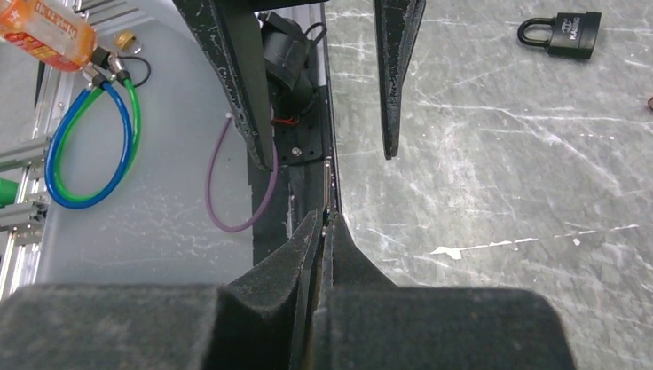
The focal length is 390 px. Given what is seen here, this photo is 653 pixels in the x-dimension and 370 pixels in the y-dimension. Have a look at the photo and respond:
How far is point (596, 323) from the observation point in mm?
373

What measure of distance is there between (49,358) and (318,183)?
48.3 cm

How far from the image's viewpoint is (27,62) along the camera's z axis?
87.04 inches

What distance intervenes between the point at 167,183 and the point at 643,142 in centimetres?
62.3

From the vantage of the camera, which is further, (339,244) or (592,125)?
(592,125)

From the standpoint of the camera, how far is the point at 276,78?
43.6 centimetres

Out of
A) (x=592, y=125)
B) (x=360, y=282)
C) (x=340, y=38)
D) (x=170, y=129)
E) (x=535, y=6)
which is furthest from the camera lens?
(x=170, y=129)

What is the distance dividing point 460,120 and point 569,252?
194mm

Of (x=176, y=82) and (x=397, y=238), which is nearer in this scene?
(x=397, y=238)

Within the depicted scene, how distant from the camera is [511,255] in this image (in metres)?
0.416

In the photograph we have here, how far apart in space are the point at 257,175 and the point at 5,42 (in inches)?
107.59

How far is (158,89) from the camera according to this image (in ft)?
2.181

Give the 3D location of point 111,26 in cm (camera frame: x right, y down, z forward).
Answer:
(-43.0, -31.8, 76.9)

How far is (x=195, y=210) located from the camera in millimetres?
562

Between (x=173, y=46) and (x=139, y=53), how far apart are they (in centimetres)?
7.4

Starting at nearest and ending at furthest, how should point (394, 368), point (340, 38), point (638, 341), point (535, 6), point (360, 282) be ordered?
point (394, 368) → point (360, 282) → point (638, 341) → point (535, 6) → point (340, 38)

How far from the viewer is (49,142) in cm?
68.5

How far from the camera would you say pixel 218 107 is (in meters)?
0.607

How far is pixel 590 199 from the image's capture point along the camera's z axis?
16.02 inches

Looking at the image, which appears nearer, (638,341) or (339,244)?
(339,244)

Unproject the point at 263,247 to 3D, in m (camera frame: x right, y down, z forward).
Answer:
(-0.082, 0.082, 0.508)

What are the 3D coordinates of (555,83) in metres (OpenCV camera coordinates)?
(0.281, -0.124, 0.455)

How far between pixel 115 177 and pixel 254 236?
0.863 ft
